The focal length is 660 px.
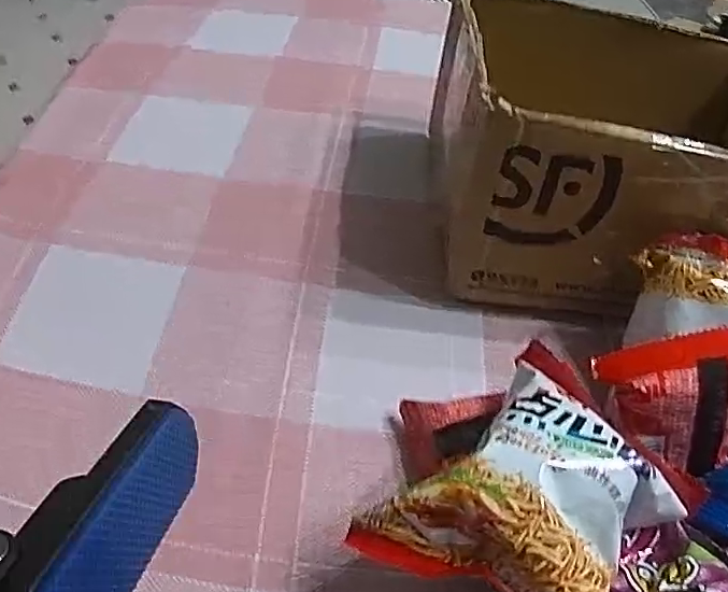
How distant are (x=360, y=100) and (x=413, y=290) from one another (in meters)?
0.203

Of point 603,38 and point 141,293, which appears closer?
point 141,293

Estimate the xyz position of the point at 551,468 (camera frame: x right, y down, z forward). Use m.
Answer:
(0.056, 0.055, 0.197)

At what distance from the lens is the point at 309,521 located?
0.274 m

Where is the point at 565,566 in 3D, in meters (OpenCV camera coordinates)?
(0.057, 0.083, 0.184)

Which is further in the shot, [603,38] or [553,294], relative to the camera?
[603,38]

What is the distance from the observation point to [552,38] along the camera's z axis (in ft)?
1.397

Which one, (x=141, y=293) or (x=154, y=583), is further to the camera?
(x=141, y=293)

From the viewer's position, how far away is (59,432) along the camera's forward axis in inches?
11.29

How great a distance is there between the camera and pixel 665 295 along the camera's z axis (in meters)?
0.292

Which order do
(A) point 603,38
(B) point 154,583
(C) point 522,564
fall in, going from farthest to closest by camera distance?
(A) point 603,38 > (B) point 154,583 > (C) point 522,564

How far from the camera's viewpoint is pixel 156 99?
0.483 meters

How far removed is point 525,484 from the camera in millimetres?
194

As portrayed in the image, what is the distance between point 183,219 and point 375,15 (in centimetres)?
34.5

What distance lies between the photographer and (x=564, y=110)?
1.510 ft

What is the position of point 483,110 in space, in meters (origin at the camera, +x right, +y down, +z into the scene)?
(0.052, -0.083, 0.286)

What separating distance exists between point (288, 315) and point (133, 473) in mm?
256

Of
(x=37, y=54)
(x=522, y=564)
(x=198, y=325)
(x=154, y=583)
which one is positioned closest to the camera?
(x=522, y=564)

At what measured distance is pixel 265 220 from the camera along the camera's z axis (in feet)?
1.317

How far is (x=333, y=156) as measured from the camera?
17.84 inches

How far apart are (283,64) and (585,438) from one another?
0.432m

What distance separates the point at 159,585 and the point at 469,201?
0.224 metres

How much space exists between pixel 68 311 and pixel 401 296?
18.5 cm
